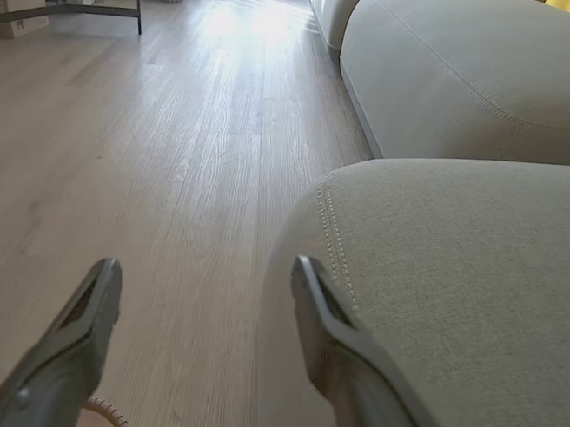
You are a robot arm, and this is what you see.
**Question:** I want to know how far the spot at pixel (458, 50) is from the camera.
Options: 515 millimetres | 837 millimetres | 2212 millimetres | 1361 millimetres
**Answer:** 837 millimetres

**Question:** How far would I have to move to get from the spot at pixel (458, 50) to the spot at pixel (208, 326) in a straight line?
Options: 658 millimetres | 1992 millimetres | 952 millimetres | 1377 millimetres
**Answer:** 658 millimetres

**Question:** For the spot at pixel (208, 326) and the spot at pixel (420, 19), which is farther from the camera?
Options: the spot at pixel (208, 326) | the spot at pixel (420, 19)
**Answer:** the spot at pixel (420, 19)

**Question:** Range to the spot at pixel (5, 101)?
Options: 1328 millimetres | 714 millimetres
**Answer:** 1328 millimetres

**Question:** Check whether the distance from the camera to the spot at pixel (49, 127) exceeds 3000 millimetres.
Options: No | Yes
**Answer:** No

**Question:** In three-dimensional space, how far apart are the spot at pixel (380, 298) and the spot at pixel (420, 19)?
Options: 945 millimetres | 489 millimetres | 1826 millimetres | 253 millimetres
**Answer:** 945 millimetres

